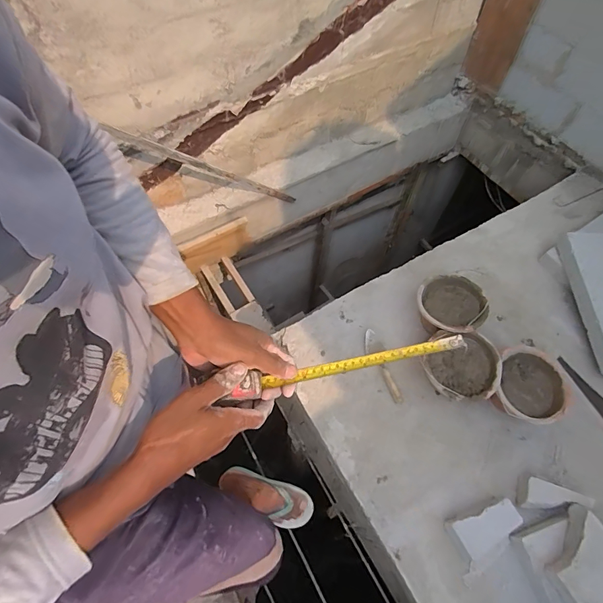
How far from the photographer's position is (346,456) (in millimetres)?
1303

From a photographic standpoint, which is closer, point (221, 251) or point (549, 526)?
point (549, 526)

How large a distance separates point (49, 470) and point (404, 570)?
1203mm

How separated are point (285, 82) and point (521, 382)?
1.57 metres

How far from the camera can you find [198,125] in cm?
164.2

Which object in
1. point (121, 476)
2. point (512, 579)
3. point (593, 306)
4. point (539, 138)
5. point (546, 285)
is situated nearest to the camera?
point (121, 476)

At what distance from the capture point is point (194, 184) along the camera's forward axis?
6.037ft

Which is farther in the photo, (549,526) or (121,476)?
(549,526)

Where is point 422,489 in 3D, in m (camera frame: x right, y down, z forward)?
(0.390, 0.590, 1.247)

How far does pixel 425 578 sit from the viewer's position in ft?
3.78

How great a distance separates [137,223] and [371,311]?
1241 mm

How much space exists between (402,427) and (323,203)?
4.562 ft

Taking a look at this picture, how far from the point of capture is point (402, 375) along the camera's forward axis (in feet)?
4.59

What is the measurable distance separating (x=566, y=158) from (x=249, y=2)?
1.81 metres

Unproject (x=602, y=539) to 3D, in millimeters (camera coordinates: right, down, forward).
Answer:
(854, 668, 1093)

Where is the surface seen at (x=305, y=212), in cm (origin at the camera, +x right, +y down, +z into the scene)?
(3.2, -52.3, 219.2)

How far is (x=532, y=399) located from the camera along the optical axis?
4.104ft

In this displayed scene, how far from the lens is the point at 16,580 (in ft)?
1.00

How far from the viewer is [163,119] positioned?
152.9 cm

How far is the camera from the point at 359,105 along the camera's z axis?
6.548ft

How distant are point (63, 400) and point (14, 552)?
136 mm

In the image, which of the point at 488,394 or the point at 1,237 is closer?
the point at 1,237

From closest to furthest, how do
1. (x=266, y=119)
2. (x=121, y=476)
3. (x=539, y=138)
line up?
(x=121, y=476)
(x=266, y=119)
(x=539, y=138)
